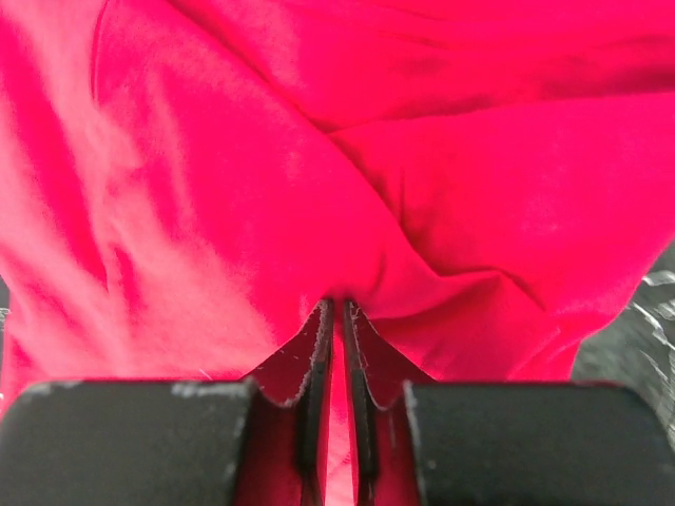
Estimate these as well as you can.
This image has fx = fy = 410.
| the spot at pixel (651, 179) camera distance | 4.3 inches. |
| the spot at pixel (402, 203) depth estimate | 5.1 inches. |
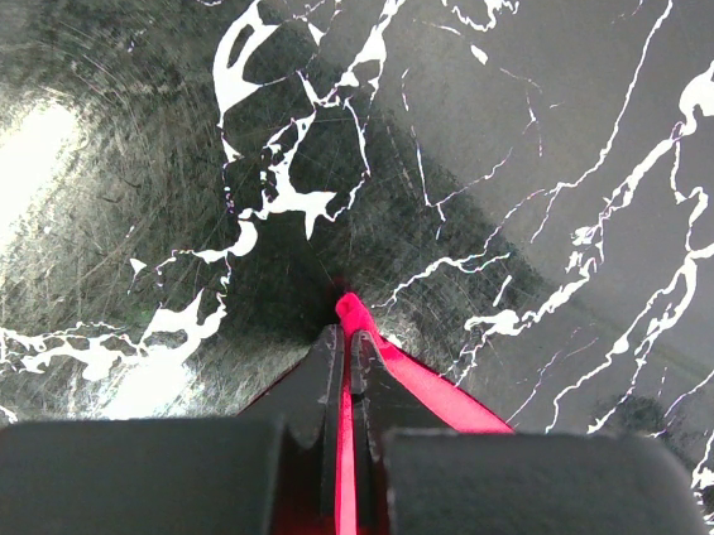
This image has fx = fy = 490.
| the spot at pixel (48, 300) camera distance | 5.0 inches. |
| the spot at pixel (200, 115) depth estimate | 4.8 inches. |
